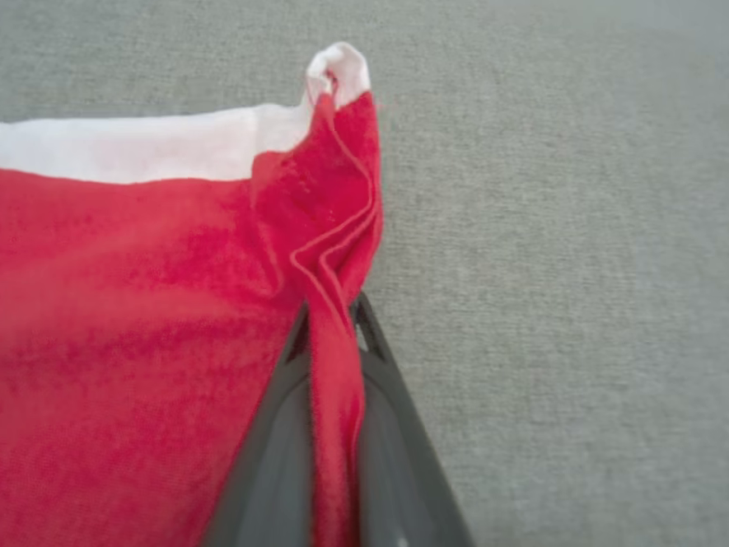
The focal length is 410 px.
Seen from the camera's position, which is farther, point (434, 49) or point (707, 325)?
point (434, 49)

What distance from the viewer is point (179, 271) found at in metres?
0.105

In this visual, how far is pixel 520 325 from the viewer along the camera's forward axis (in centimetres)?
12.9

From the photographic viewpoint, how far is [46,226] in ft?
0.338

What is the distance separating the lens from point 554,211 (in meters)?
0.151

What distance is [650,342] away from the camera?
0.139 m

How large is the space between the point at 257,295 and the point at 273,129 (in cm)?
5.7

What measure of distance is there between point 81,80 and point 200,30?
0.050m

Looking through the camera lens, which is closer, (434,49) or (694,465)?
(694,465)

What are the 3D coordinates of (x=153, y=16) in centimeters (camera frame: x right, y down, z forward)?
(-8.3, -10.2, 15.0)

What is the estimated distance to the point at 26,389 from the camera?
89mm

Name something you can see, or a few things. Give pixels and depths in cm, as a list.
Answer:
- garment (39, 302): 9.4 cm

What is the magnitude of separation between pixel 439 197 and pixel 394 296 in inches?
1.61

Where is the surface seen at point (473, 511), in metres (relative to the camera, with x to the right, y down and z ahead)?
(0.027, 0.060, 0.106)

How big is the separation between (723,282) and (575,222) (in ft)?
0.199

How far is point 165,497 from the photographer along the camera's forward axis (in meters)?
0.088

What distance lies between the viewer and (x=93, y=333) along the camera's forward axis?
9.4 centimetres

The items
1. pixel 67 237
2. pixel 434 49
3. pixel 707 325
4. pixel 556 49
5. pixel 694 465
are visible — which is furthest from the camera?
pixel 556 49
